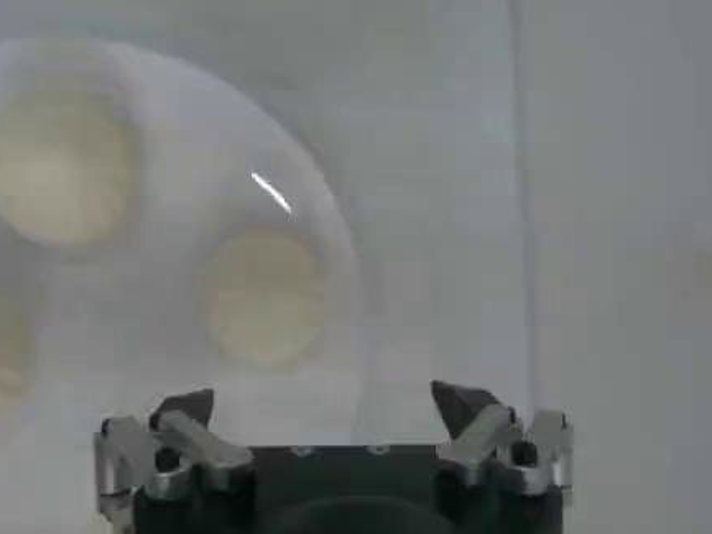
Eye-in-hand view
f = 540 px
The estimated depth of the spot at (204, 370) from the camera is 33 cm.
Between the spot at (102, 316) and the spot at (647, 523), the nearer to the camera turns out to be the spot at (102, 316).
Comparing the spot at (242, 127) and the spot at (362, 99), the more distant object is the spot at (362, 99).
The spot at (280, 40) sits 38 cm from the camera.
In this image, the depth of the spot at (711, 426) is roughly 37 cm.
As the crow flies, the spot at (204, 370) to the spot at (647, 523) is 33 cm.
